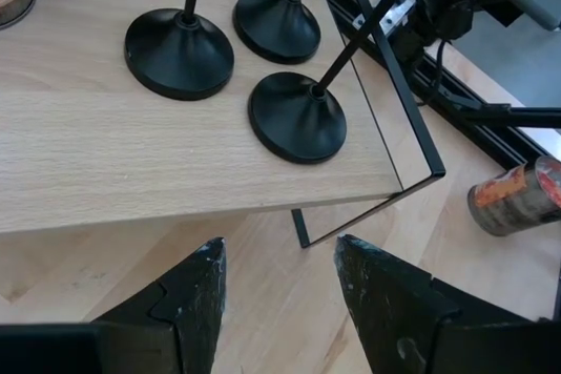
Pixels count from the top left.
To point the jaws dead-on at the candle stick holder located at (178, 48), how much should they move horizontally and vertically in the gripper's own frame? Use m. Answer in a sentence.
You point straight at the candle stick holder located at (178, 48) after moving 0.052m to the left and 0.065m up.
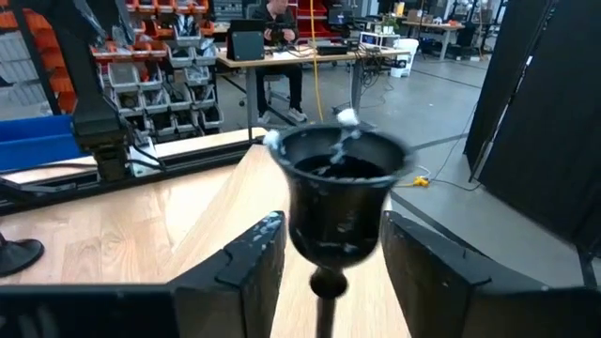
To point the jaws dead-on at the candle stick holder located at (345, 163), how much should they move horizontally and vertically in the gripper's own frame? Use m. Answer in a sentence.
You point straight at the candle stick holder located at (345, 163) after moving 0.005m to the right and 0.021m up.
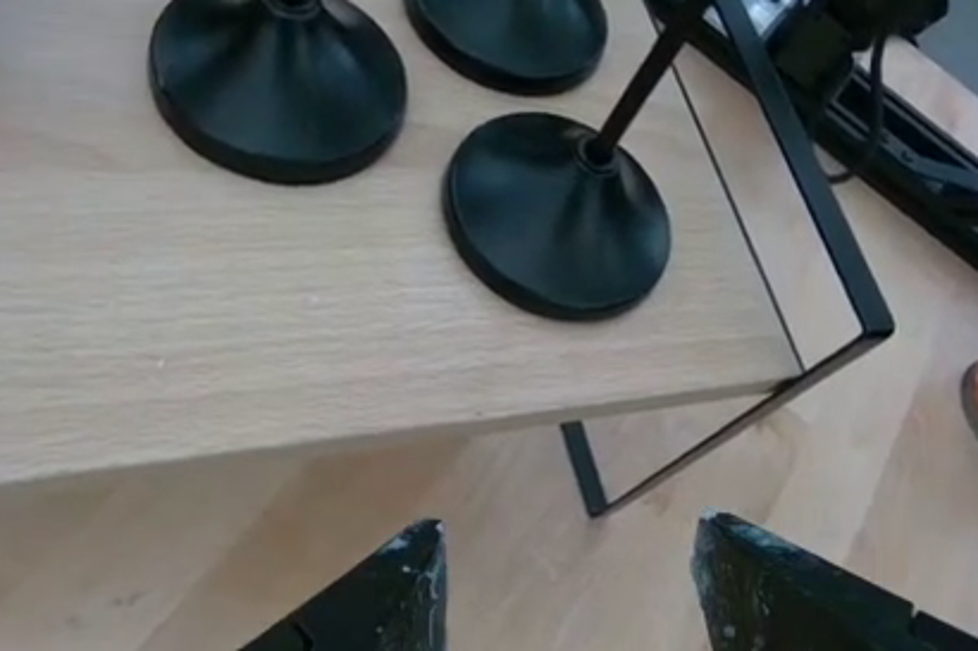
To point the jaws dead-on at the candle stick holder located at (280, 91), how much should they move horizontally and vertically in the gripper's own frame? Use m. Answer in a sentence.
You point straight at the candle stick holder located at (280, 91) after moving 0.067m to the left and 0.065m up.
